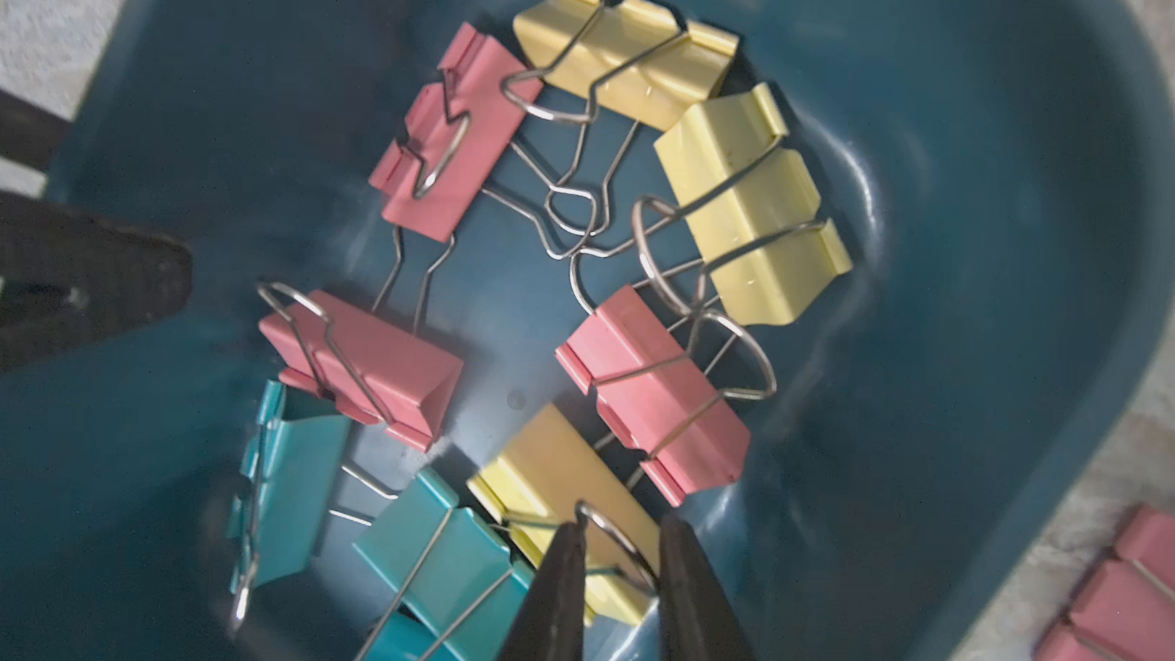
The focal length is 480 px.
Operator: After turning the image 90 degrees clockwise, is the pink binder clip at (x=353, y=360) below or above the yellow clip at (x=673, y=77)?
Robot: above
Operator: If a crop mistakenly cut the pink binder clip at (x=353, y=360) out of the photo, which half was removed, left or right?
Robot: left
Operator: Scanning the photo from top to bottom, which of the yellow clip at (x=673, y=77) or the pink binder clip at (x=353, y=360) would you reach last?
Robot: the pink binder clip
